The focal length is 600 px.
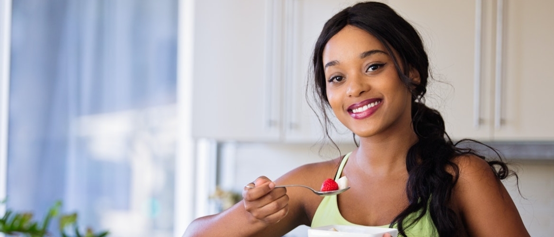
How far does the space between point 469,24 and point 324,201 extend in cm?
104

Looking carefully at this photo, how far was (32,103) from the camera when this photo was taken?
3.04m

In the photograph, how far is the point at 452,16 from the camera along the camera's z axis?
2145 mm

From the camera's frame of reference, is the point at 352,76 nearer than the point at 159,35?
Yes

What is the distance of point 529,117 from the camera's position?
2.02 m

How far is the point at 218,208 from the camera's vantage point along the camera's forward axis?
2.96 m

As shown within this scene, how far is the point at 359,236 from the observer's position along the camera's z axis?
92cm

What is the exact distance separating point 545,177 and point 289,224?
4.14ft

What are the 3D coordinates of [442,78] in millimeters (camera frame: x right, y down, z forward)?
(587, -142, 2131)

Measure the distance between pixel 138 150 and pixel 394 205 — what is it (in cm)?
212

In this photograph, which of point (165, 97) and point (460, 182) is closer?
point (460, 182)

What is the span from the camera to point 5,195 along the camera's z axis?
296 cm

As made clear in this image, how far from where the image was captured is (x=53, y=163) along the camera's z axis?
121 inches

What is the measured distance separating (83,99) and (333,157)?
137cm

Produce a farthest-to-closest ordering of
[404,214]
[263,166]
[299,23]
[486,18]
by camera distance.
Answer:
[263,166]
[299,23]
[486,18]
[404,214]

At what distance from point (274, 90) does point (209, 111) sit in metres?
0.34

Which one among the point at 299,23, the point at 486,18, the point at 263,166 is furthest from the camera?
the point at 263,166

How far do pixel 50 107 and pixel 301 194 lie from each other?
1.99 m

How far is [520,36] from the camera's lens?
204 cm

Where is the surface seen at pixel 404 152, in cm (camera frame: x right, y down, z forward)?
(29, 8, 137)

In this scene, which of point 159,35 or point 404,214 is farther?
point 159,35

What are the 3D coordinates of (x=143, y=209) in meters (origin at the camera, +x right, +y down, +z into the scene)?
(-0.71, 0.48, 3.19)

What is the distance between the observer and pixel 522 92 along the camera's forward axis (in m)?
2.03
